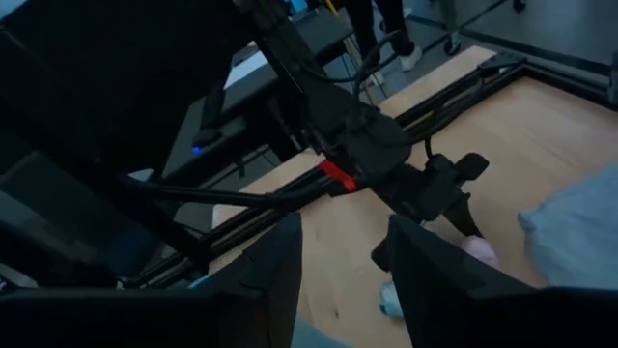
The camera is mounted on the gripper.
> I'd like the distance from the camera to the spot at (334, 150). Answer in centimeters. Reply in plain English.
The depth of the spot at (334, 150) is 35.0 centimeters.
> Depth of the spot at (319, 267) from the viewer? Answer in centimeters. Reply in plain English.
The spot at (319, 267) appears at a camera distance of 52.9 centimeters.
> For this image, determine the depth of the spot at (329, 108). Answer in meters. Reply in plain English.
From the viewpoint of this photo, the spot at (329, 108) is 0.348 meters away.
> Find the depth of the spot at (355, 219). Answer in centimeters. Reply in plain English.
The z-distance from the camera to the spot at (355, 219) is 56.3 centimeters.
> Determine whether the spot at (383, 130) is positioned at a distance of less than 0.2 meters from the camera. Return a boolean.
False
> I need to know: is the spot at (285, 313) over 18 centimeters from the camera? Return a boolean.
False
